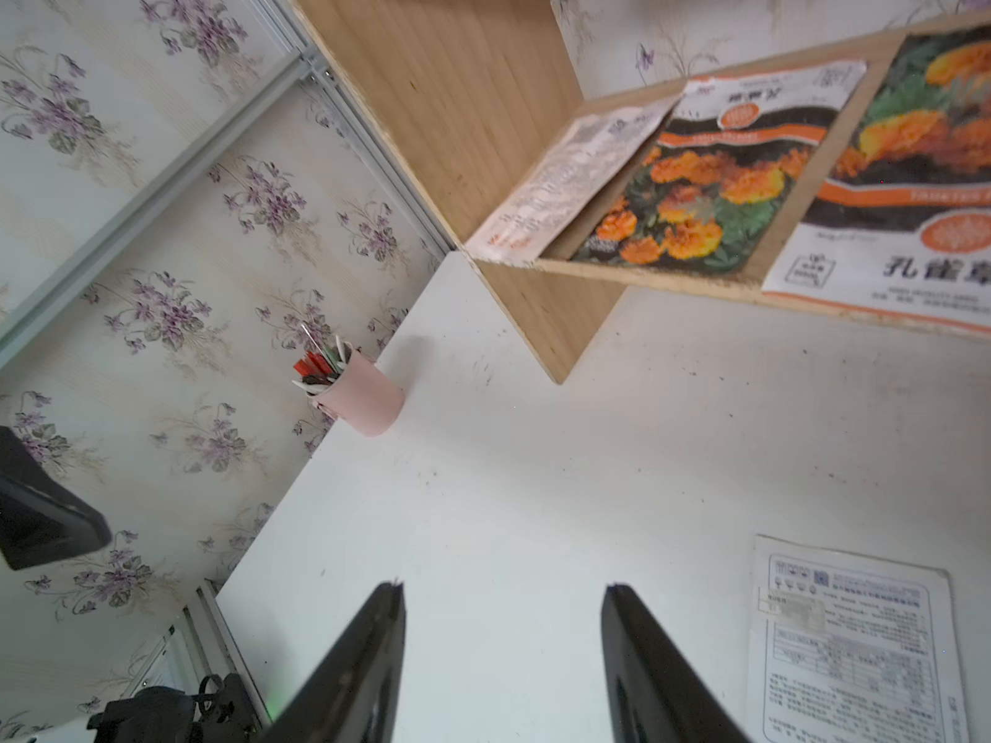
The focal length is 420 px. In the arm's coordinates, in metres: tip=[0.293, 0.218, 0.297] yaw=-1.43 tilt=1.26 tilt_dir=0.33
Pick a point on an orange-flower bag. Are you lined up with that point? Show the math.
Orange-flower bag: at (950, 193)
Spot straight below the gripper: (715, 722)
Gap right in the picture ≈ 0.176 m
Gap up in the picture ≈ 0.145 m
Picture right, in the arm's axes = (cos(yaw), sin(yaw)) = (cos(-1.43), sin(-1.43)) = (0.140, -0.990)
Picture up, in the arm's axes = (-sin(yaw), cos(yaw)) = (0.990, 0.140)
Move = gap right × picture right + gap up × picture up = 0.176 × (0.140, -0.990) + 0.145 × (0.990, 0.140) = (0.168, -0.154) m
Goal = tip + move = (0.293, 0.218) + (0.168, -0.154) = (0.461, 0.064) m
Length of the move = √(0.168² + (-0.154)²) = 0.228 m
Lined up (within 0.02 m)? 0.228 ≥ 0.02, so no
